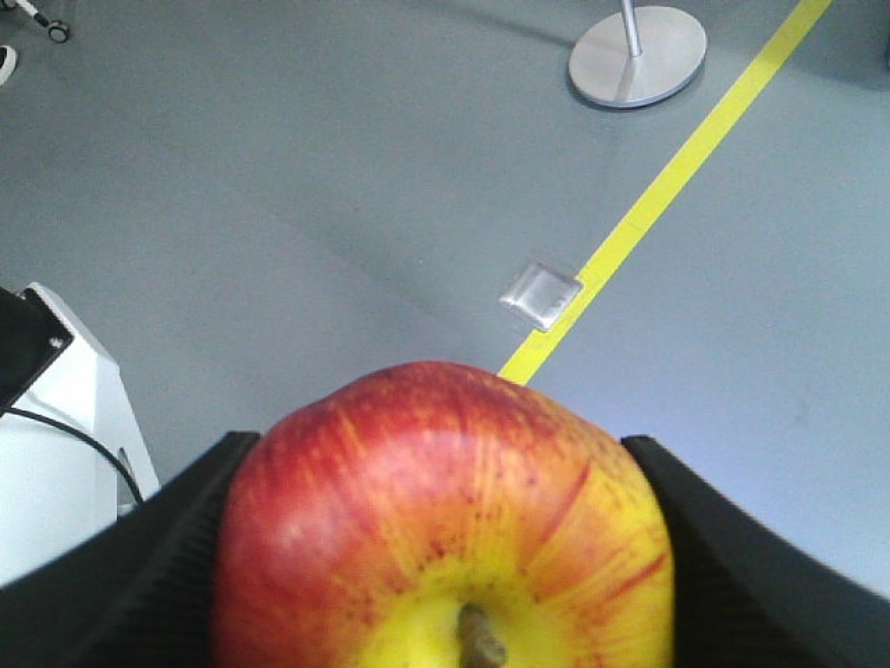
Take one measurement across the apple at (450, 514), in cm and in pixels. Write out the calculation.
Real size ≈ 6.2 cm
Edge pixels: (223, 514), (661, 514)
Apparent size = 661 − 223 = 438 px
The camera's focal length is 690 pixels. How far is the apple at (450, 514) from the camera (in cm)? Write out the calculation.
Depth = focal length × real size / apparent size = 690 × 6.2 / 438 = 9.8 cm
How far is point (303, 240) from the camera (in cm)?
155.7
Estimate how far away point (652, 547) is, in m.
0.095
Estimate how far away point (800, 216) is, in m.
1.183
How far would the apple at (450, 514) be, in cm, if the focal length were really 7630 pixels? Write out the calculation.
Depth = focal length × real size / apparent size = 7630 × 6.2 / 438 = 108.0 cm
